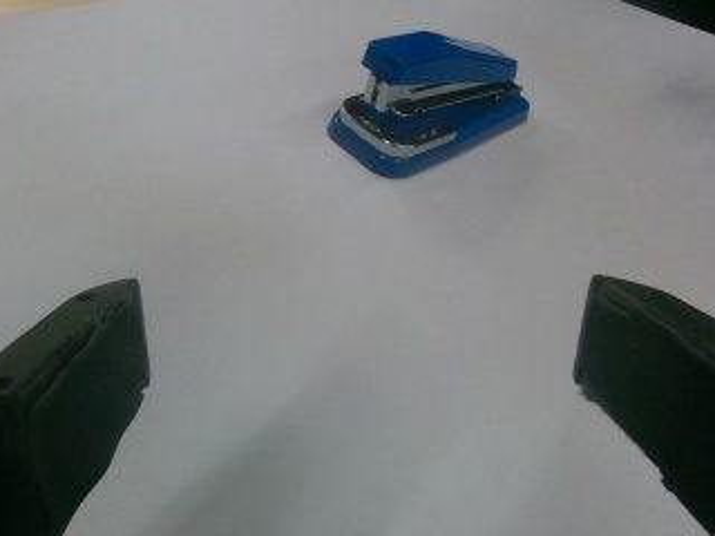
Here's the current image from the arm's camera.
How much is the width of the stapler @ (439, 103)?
7.0 cm

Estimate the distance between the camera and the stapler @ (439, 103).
25.5 cm

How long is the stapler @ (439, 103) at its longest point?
11.0 cm

